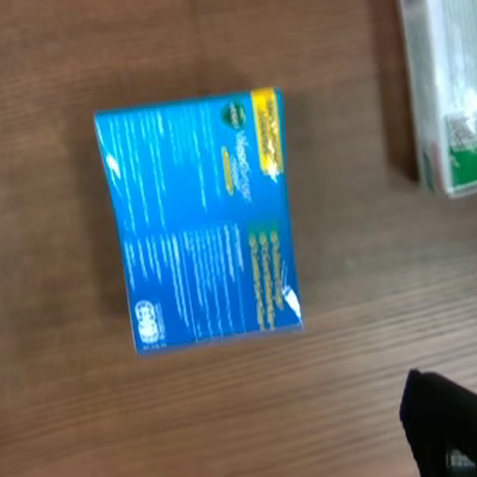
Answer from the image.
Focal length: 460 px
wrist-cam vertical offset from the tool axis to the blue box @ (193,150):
up: 19mm
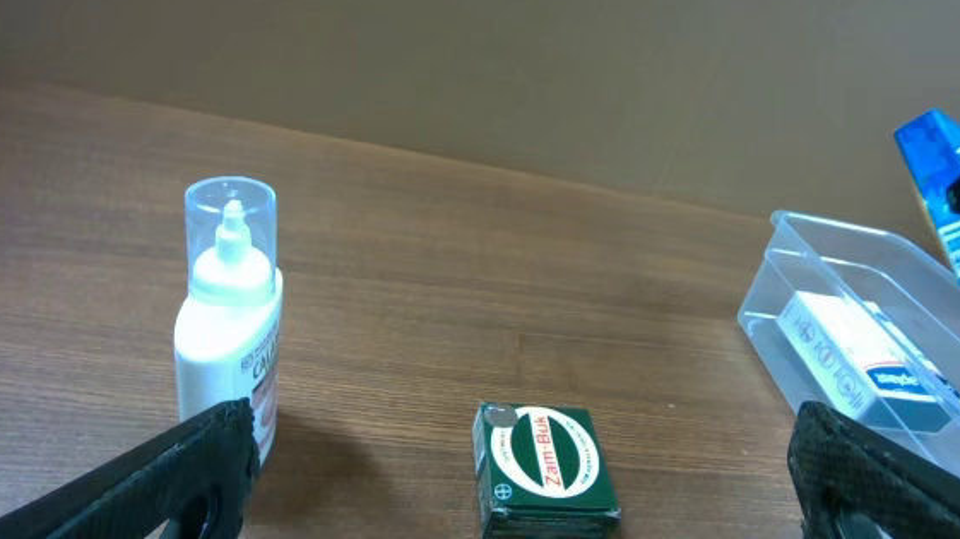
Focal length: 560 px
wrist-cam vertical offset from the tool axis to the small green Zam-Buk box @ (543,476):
down: 142mm
